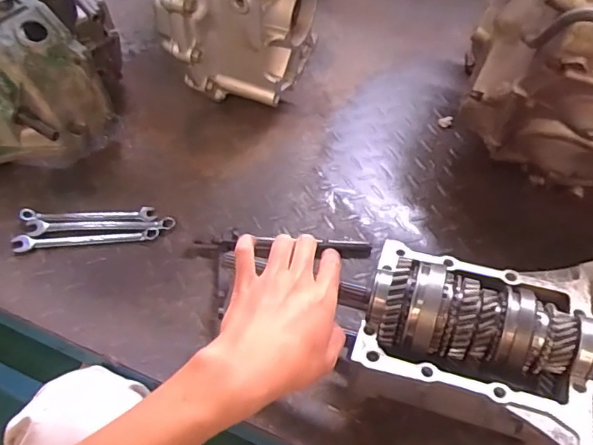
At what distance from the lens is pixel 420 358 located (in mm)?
444

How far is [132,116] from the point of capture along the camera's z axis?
29.05 inches

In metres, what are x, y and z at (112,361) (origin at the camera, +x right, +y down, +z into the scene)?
(-0.183, 0.139, 0.505)

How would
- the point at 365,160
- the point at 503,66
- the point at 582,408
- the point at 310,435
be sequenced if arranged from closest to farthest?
the point at 582,408 → the point at 310,435 → the point at 503,66 → the point at 365,160

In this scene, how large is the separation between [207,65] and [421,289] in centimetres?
41.8

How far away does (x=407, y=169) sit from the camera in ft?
2.428

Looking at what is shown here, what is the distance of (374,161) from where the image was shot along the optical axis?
29.28 inches

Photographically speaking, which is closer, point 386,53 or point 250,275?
point 250,275

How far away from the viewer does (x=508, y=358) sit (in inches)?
16.62

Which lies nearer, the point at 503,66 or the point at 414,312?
the point at 414,312

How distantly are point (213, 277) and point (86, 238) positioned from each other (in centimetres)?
15.6

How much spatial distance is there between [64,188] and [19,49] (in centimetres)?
17.5

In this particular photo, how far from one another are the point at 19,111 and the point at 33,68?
5.5 cm

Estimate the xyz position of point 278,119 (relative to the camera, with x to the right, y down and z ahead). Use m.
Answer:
(-0.028, -0.147, 0.767)

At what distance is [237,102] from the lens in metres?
0.780

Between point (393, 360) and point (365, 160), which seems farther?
point (365, 160)

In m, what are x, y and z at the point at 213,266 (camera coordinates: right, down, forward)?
(-0.097, 0.051, 0.601)

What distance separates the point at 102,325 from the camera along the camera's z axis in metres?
0.524

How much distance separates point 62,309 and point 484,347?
15.97 inches

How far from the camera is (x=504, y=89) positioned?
0.618m

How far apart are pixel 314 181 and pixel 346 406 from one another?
30.4 cm

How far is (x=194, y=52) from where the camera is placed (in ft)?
2.120

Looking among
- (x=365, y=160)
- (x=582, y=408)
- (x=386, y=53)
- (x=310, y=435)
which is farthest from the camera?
(x=386, y=53)
